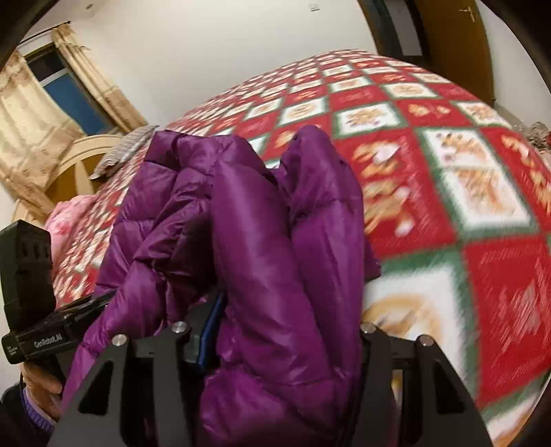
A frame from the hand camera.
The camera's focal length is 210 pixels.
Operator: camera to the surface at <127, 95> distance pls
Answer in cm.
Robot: 150.1 cm.
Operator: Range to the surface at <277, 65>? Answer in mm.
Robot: 1542 mm.
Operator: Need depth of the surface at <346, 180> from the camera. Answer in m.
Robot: 0.105 m.
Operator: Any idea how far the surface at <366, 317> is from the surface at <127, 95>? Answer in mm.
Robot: 2601 mm.
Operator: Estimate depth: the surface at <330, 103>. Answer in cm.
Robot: 29.2 cm.
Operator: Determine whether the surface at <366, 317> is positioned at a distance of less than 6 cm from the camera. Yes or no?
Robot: No.
